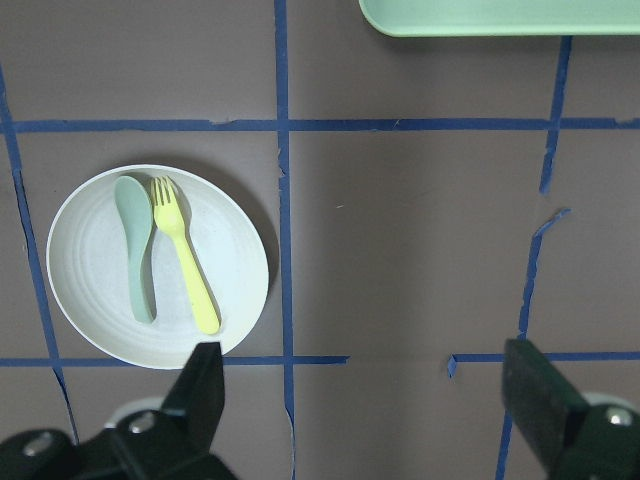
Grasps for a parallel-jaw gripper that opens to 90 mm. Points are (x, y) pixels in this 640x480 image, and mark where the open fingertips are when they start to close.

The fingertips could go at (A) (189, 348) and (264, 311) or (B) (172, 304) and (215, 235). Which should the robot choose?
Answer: B

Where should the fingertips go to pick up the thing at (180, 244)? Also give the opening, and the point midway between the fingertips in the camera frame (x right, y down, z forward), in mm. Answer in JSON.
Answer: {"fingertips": [[125, 271], [160, 261]], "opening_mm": 36, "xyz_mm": [-175, 26, 442]}

